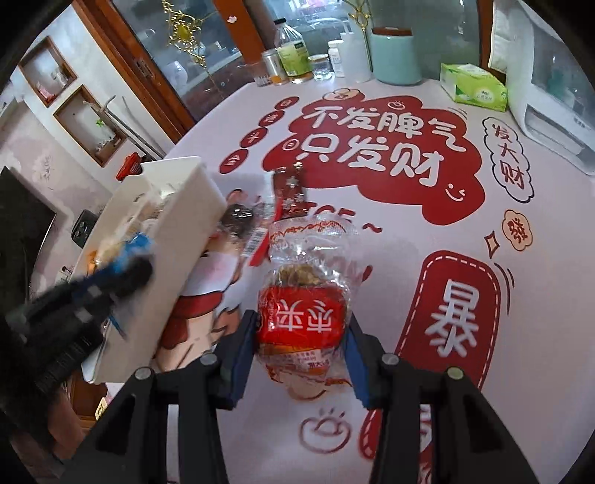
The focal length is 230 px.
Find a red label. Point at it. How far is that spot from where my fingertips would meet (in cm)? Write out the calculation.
Where the fingertips would meet: at (300, 319), depth: about 12.9 cm
Red label: at (296, 316), depth: about 9.7 cm
Ahead = object depth - fingertip depth = 9.7 - 12.9 = -3.2 cm
Right of the fingertips: about -0.2 cm
Down from the fingertips: about -1.0 cm
Total distance = sqrt(ahead^2 + right^2 + down^2) = sqrt((-3.2)^2 + (-0.2)^2 + (-1.0)^2) = 3.4 cm
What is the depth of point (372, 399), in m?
0.06
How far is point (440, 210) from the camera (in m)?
0.21
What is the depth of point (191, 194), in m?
0.24
